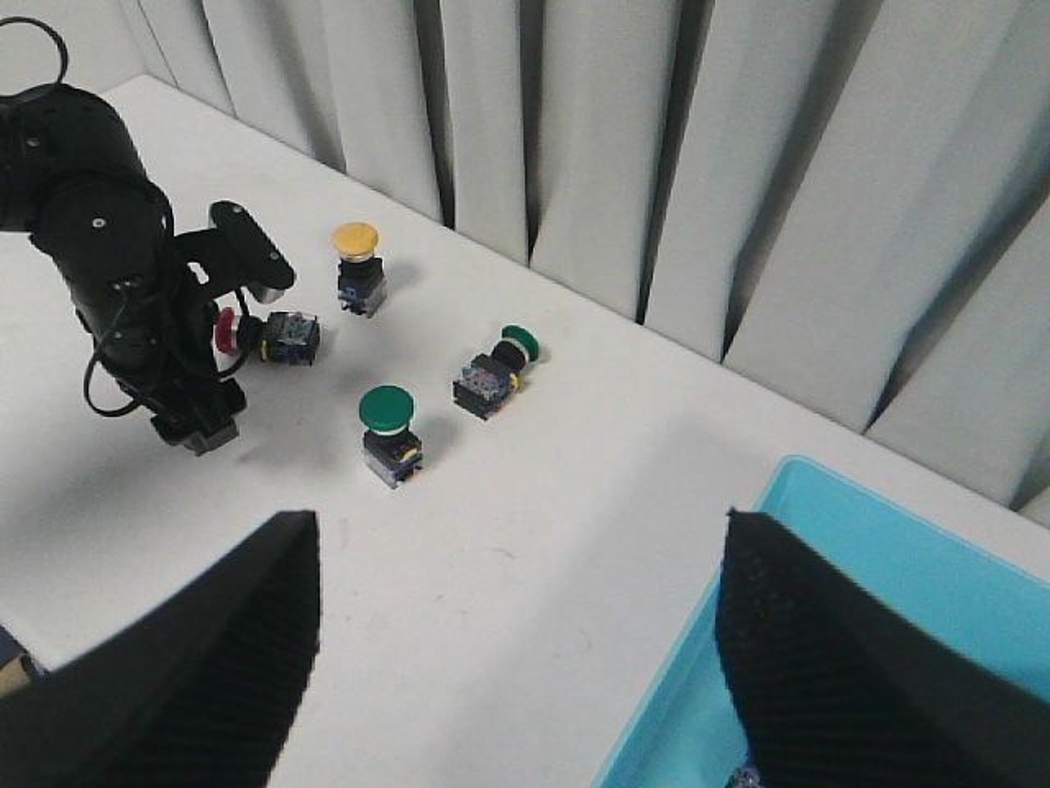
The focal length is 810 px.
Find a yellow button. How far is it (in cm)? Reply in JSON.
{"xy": [356, 247], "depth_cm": 66.1}
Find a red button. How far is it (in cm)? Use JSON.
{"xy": [248, 337], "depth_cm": 65.8}
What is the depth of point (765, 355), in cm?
65.5
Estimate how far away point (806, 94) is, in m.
0.50
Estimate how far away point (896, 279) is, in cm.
52.5
